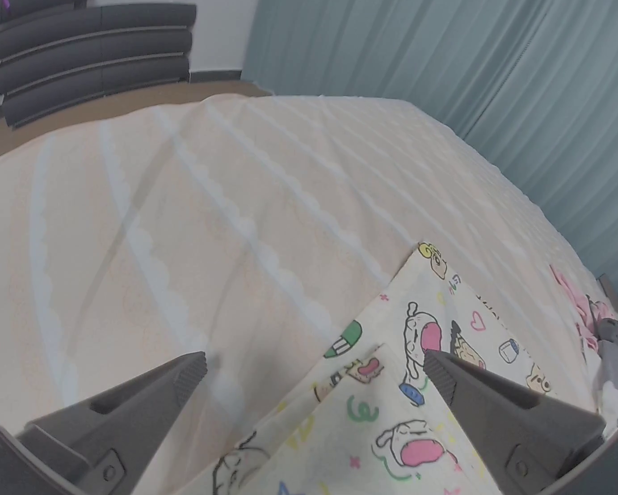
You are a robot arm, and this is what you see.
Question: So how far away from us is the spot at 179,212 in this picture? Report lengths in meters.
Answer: 0.172 m

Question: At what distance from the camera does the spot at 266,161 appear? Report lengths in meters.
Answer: 0.253 m

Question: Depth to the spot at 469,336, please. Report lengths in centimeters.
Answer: 18.8 cm

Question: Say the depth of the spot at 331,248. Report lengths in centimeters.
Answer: 20.3 cm

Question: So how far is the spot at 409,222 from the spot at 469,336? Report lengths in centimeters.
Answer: 14.7 cm

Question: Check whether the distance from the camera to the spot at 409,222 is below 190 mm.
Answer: no

